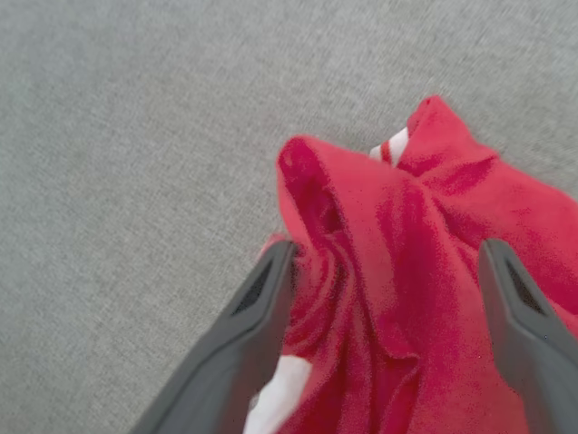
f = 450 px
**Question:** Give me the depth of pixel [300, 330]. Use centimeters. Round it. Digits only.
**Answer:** 13

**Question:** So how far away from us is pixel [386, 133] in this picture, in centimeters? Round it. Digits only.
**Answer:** 17

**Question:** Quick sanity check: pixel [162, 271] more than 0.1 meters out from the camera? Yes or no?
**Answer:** Yes

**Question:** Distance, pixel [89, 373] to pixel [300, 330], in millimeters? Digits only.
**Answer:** 107

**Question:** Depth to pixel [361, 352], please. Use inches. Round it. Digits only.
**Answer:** 5

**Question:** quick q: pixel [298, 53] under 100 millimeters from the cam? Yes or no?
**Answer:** No

